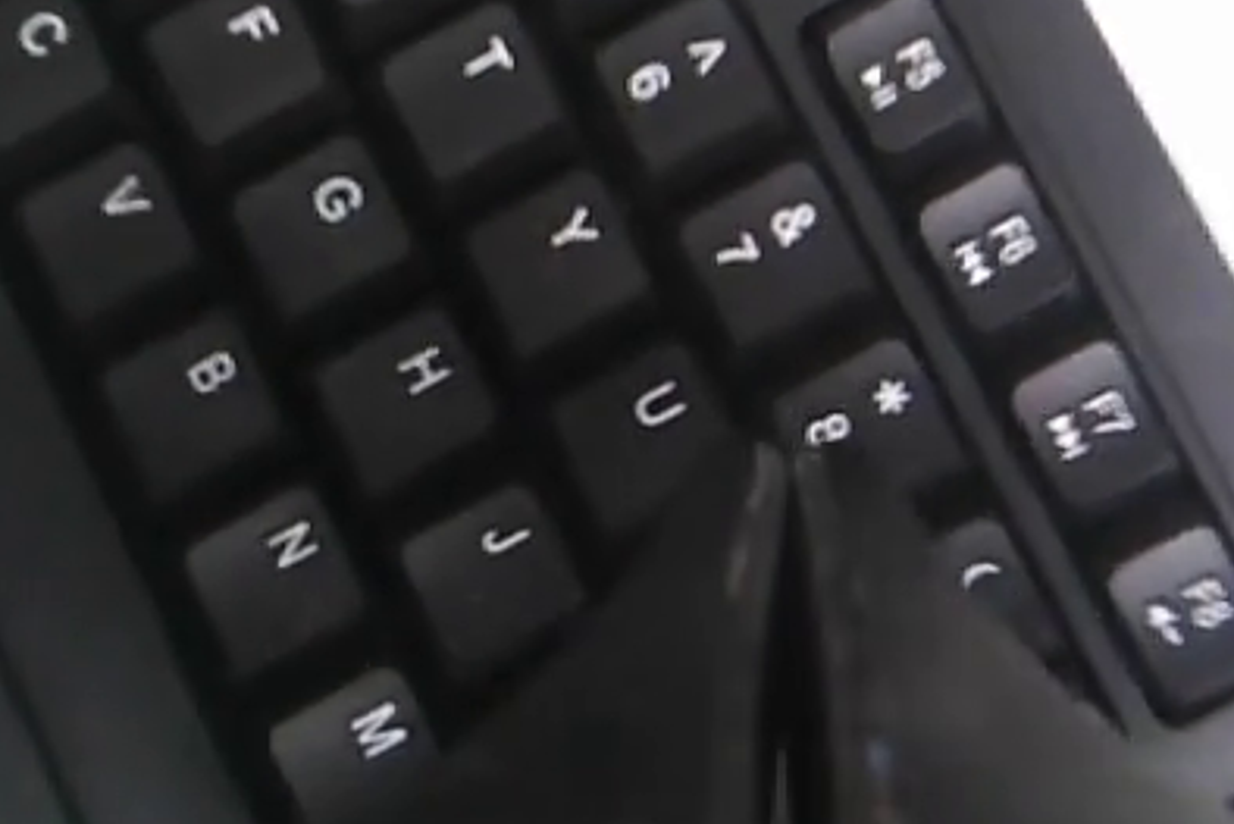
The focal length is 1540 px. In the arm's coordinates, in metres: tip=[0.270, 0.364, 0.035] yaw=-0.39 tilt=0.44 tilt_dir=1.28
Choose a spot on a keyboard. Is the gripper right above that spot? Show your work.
Keyboard: at (433, 39)
Spot straight below the gripper: (791, 581)
Error right in the picture ~ -0.036 m
Error up in the picture ~ 0.052 m
Picture right, in the arm's axes = (cos(yaw), sin(yaw)) = (cos(-0.39), sin(-0.39)) = (0.925, -0.380)
Picture up, in the arm's axes = (-sin(yaw), cos(yaw)) = (0.380, 0.925)
Move = error right * picture right + error up * picture up = -0.036 * (0.925, -0.380) + 0.052 * (0.380, 0.925) = (-0.014, 0.062) m
Target = tip + move = (0.270, 0.364) + (-0.014, 0.062) = (0.256, 0.426) m
Length of the move = sqrt((-0.014)**2 + 0.062**2) = 0.064 m
Lined up (within 0.02 m)? 0.064 >= 0.02, so no
